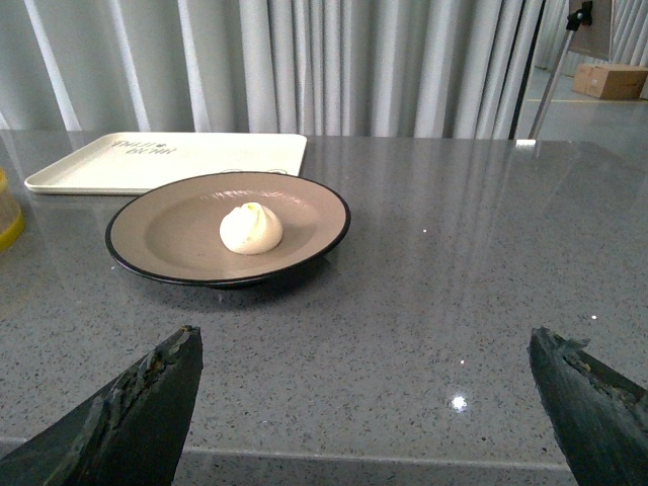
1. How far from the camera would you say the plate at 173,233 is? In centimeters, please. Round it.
39 cm
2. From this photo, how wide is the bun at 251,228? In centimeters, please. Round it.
6 cm
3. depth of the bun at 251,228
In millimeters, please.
358 mm
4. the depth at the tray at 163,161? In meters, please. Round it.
0.65 m
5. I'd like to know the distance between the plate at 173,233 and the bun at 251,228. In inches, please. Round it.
4 in
